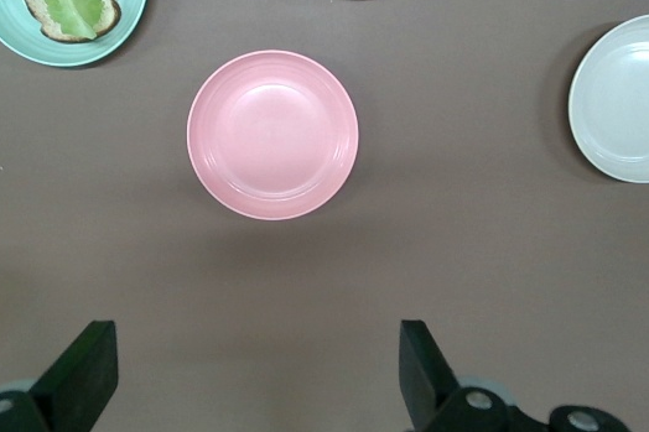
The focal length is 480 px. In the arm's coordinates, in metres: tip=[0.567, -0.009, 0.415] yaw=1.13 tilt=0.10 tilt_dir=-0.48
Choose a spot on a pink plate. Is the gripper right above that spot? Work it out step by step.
Pink plate: pixel (271, 136)
Going straight down, the gripper lands at: (282, 138)
Offset right in the picture ≈ -0.012 m
Offset up in the picture ≈ 0.003 m
Picture right, in the arm's axes = (cos(yaw), sin(yaw)) = (cos(1.13), sin(1.13)) = (0.427, 0.904)
Picture up, in the arm's axes = (-sin(yaw), cos(yaw)) = (-0.904, 0.427)
Move = offset right * picture right + offset up * picture up = -0.012 * (0.427, 0.904) + 0.003 * (-0.904, 0.427) = (-0.008, -0.010) m
Goal = tip + move = (0.567, -0.009) + (-0.008, -0.010) = (0.559, -0.019) m
Distance to move = sqrt((-0.008)^2 + (-0.010)^2) = 0.013 m
Lined up (within 0.02 m)? 0.013 < 0.02, so yes
